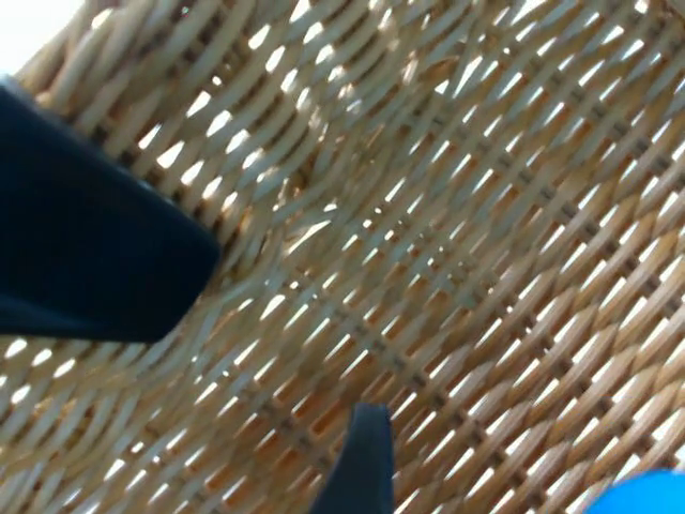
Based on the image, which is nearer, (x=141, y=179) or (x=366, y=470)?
(x=366, y=470)

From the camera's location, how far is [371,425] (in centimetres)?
10.6

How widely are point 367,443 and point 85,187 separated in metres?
0.06

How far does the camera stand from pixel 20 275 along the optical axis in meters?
0.10

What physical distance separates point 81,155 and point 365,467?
0.06 m

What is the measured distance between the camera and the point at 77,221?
97 mm

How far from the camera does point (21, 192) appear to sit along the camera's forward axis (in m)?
0.09

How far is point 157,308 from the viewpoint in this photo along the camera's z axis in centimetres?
11.5

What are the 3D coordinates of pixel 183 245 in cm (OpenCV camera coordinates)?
(-2.7, -0.5, 11.1)

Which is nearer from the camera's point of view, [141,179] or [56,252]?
[56,252]

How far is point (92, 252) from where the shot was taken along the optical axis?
3.95 inches

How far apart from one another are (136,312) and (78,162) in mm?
29

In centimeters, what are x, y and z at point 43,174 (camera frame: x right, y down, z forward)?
(-4.1, -1.4, 9.0)

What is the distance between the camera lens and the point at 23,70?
105 mm

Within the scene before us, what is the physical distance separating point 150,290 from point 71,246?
17 millimetres

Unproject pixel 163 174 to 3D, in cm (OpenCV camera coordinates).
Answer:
(-3.3, -1.9, 12.1)

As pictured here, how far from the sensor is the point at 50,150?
0.09 metres

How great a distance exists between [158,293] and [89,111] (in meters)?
0.03

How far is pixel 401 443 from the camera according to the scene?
154 mm
